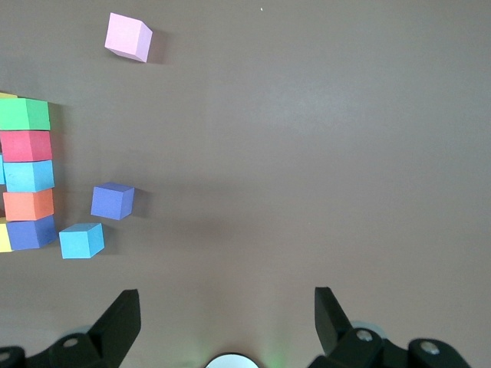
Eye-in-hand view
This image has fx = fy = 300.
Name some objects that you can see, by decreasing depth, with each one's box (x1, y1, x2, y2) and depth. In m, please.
- yellow cube: [0, 217, 12, 252], 0.613 m
- light blue cube: [59, 223, 104, 259], 0.612 m
- blue cube: [6, 215, 58, 251], 0.611 m
- blue cube: [3, 160, 54, 192], 0.608 m
- orange cube: [3, 189, 54, 221], 0.603 m
- blue cube: [91, 182, 135, 220], 0.596 m
- pink cube: [0, 130, 52, 163], 0.583 m
- green cube: [0, 98, 51, 130], 0.567 m
- pink cube: [105, 13, 153, 62], 0.545 m

